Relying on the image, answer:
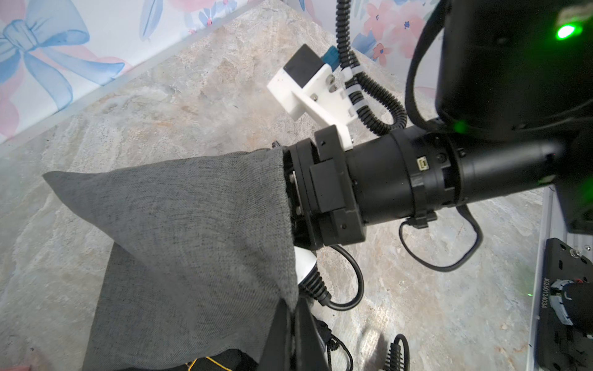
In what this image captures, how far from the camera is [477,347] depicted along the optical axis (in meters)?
0.275

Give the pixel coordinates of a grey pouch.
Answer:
[192, 240]

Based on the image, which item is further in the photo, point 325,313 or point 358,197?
point 325,313

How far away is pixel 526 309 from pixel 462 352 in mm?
134

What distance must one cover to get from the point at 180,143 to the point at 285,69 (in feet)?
0.764

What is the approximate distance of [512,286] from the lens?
0.317 m

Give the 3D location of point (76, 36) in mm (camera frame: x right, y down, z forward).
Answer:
(-311, -207, 298)

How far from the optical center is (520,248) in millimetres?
346

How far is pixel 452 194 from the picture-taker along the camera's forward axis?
114 mm

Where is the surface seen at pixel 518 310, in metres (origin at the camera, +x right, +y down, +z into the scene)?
(0.333, 0.167, 0.303)

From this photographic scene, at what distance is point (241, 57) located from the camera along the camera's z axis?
41.3cm

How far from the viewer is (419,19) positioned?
43.3 cm

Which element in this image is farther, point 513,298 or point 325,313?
point 513,298

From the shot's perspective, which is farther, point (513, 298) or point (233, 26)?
point (233, 26)

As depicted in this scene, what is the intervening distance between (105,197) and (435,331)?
38.4 cm

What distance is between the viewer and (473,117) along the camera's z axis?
0.304 feet

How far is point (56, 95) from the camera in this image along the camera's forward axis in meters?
0.315

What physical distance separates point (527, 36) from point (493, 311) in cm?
37.9
